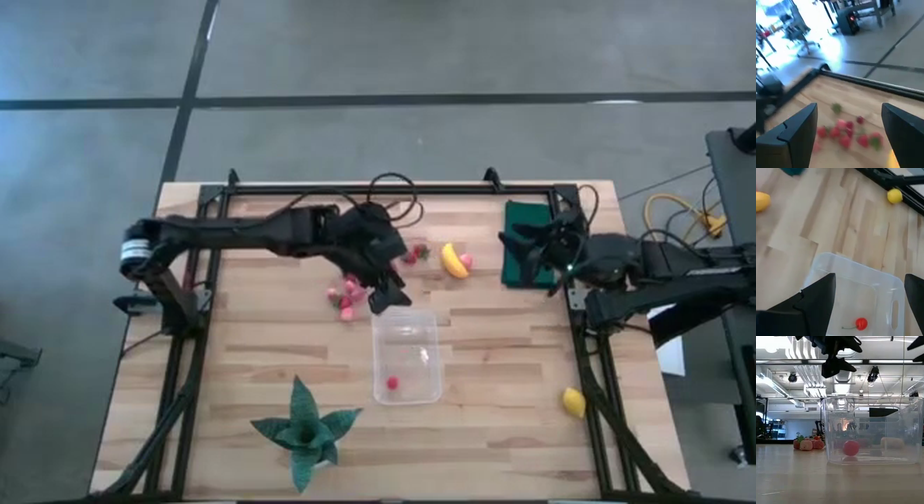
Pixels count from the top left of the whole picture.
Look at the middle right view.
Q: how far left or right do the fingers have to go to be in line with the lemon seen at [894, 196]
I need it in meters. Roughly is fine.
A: right 0.11 m
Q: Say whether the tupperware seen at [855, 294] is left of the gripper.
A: yes
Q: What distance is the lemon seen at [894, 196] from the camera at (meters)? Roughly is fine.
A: 0.48 m
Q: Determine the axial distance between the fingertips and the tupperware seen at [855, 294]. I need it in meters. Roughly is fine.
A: 0.19 m
